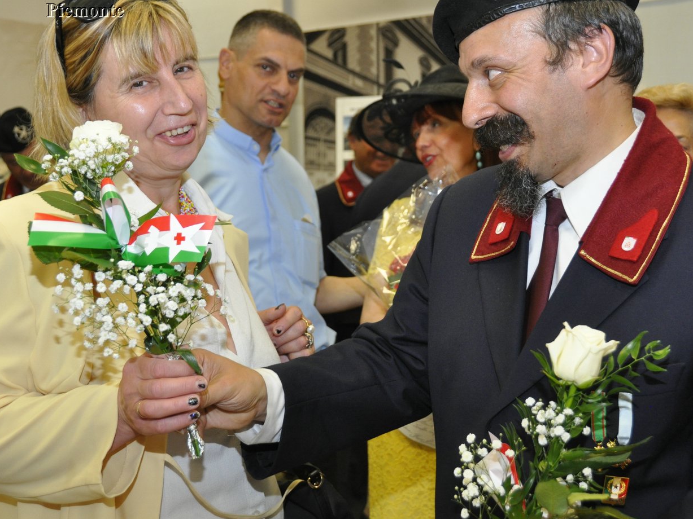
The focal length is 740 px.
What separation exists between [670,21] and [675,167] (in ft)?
7.79

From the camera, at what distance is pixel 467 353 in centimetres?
170

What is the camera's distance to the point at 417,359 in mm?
1946

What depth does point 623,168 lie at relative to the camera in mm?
1633

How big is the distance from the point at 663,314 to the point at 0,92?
3.20 m

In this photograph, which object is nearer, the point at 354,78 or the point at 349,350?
the point at 349,350

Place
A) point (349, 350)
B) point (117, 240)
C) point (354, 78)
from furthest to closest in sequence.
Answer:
point (354, 78), point (349, 350), point (117, 240)

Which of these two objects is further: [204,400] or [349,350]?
[349,350]

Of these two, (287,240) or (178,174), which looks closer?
(178,174)

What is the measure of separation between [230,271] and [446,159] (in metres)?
1.56

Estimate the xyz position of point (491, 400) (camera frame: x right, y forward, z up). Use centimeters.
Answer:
(32, 161, -31)

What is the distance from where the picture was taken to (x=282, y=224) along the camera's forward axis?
13.2 feet

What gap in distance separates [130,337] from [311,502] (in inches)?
29.9

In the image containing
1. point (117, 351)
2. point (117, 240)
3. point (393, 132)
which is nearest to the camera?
point (117, 240)

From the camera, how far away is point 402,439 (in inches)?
115

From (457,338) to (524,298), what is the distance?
186 millimetres

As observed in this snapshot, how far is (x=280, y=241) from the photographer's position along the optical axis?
397 cm

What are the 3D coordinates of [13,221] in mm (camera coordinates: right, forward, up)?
(-734, 1665, 84)

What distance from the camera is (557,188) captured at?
1.75 meters

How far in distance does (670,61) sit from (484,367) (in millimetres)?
2707

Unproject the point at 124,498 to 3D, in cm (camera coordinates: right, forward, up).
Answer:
(-53, 178, -57)

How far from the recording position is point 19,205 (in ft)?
5.61

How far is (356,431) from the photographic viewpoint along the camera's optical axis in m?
1.90
